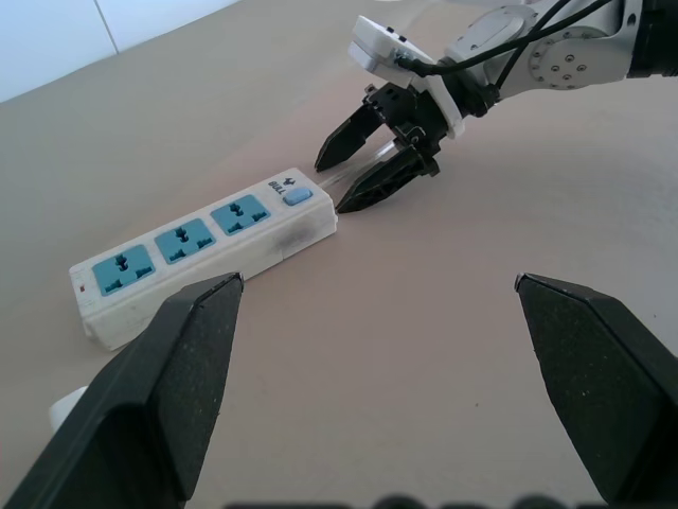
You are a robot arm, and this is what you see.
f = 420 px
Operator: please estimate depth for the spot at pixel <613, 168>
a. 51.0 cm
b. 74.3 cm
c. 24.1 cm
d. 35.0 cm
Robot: d
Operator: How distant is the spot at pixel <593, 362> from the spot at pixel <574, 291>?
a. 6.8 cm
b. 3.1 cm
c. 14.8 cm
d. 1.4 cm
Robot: d
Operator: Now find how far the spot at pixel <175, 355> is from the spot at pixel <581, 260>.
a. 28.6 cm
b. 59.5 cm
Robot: a
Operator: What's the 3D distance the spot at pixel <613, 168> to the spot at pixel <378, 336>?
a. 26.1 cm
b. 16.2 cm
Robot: a
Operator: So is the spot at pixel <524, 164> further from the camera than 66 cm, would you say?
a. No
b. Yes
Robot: a
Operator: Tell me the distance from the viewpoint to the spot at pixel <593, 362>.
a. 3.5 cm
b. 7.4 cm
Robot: b
